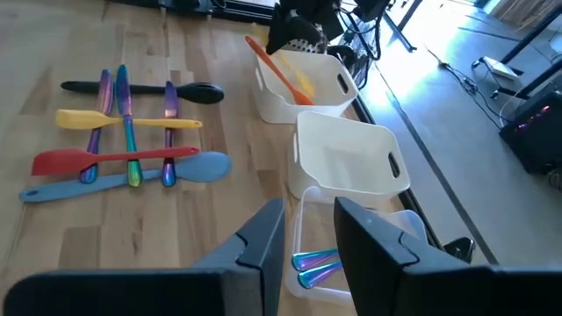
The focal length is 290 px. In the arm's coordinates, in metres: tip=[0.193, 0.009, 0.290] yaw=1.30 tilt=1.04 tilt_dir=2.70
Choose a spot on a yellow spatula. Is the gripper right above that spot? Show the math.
Yellow spatula: pixel (73, 118)
Where the gripper would land: below the image
Gap right in the image ≈ -0.254 m
Gap up in the image ≈ 0.244 m
Image right, in the arm's axes = (cos(yaw), sin(yaw)) = (cos(1.30), sin(1.30)) = (0.267, 0.964)
Image up, in the arm's axes = (-sin(yaw), cos(yaw)) = (-0.964, 0.267)
Move = gap right · image right + gap up · image up = -0.254 · (0.267, 0.964) + 0.244 · (-0.964, 0.267) = (-0.303, -0.180) m
New position = tip + move = (0.193, 0.009) + (-0.303, -0.180) = (-0.110, -0.171) m
Distance to move = √((-0.303)² + (-0.180)²) = 0.352 m
Lined up (within 0.02 m)? 0.352 ≥ 0.02, so no
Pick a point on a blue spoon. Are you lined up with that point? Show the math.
Blue spoon: pixel (204, 168)
Where the gripper would land: below the image
Gap right in the image ≈ -0.059 m
Gap up in the image ≈ 0.214 m
Image right, in the arm's axes = (cos(yaw), sin(yaw)) = (cos(1.30), sin(1.30)) = (0.267, 0.964)
Image up, in the arm's axes = (-sin(yaw), cos(yaw)) = (-0.964, 0.267)
Move = gap right · image right + gap up · image up = -0.059 · (0.267, 0.964) + 0.214 · (-0.964, 0.267) = (-0.222, 0.000) m
New position = tip + move = (0.193, 0.009) + (-0.222, 0.000) = (-0.029, 0.009) m
Distance to move = √((-0.222)² + 0.000²) = 0.222 m
Lined up (within 0.02 m)? 0.222 ≥ 0.02, so no
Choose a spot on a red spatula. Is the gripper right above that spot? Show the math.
Red spatula: pixel (59, 161)
Where the gripper would land: below the image
Gap right in the image ≈ -0.242 m
Gap up in the image ≈ 0.170 m
Image right, in the arm's axes = (cos(yaw), sin(yaw)) = (cos(1.30), sin(1.30)) = (0.267, 0.964)
Image up, in the arm's axes = (-sin(yaw), cos(yaw)) = (-0.964, 0.267)
Move = gap right · image right + gap up · image up = -0.242 · (0.267, 0.964) + 0.170 · (-0.964, 0.267) = (-0.228, -0.188) m
New position = tip + move = (0.193, 0.009) + (-0.228, -0.188) = (-0.035, -0.179) m
Distance to move = √((-0.228)² + (-0.188)²) = 0.296 m
Lined up (within 0.02 m)? 0.296 ≥ 0.02, so no
